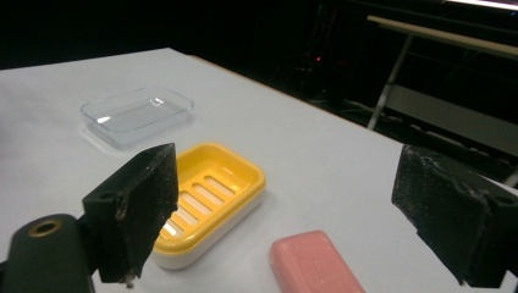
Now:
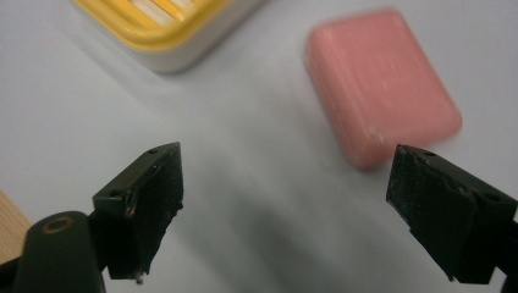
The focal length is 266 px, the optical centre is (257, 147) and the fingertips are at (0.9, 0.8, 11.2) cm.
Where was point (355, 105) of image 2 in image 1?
out of view
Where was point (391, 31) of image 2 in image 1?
[321, 244]
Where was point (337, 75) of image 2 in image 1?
[292, 273]
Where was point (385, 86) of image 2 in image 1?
[322, 282]
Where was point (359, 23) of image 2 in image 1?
[302, 239]
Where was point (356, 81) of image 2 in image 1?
[304, 278]
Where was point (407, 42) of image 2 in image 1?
[331, 251]
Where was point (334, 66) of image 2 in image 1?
[289, 267]
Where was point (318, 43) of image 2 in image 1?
[277, 250]
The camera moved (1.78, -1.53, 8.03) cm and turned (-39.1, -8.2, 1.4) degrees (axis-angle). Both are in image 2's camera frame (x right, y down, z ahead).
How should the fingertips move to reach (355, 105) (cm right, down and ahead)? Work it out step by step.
In image 1: out of view, so can't triangulate
Depth by eye ≈ 12.5 cm
Right of the camera = (x − centre x) × depth ÷ focal length = (355 − 257) × 12.5 ÷ 266 = 4.6 cm
Down from the camera = (y − centre y) × depth ÷ focal length = (105 − 147) × 12.5 ÷ 266 = -2.0 cm
Offset = (right, down, depth) − fingertips = (4.6, -2.0, 12.5) − (0.9, 0.8, 11.2) = (3.7, -2.8, 1.3) cm
Would closing now pinch that exact spot? no
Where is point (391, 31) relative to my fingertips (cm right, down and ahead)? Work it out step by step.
In image 1: (321, 244)
Lens distortion: small
Without the rotation = (321, 244) rotated by (39.1, 8.2, -1.4) degrees = (364, 53)
Shift in x = 364 − 391 = -27 px
Pixels from centre = 364 − 257 = 107 px
Depth = (focal length × move right − pixels from centre × move ahead) ÷ shift = (266 × 1.78 − 107 × 8.03) ÷ (-27) = (473.48 − 859.21) ÷ (-27) = -385.73 ÷ (-27) = 14.3 cm
Right of the camera = (x − centre x) × depth ÷ focal length = (391 − 257) × 14.3 ÷ 266 = 7.2 cm
Down from the camera = (y − centre y) × depth ÷ focal length = (31 − 147) × 14.3 ÷ 266 = -6.2 cm
Offset = (right, down, depth) − fingertips = (7.2, -6.2, 14.3) − (0.9, 0.8, 11.2) = (6.3, -7.0, 3.1) cm
Would closing now pinch that exact spot? no
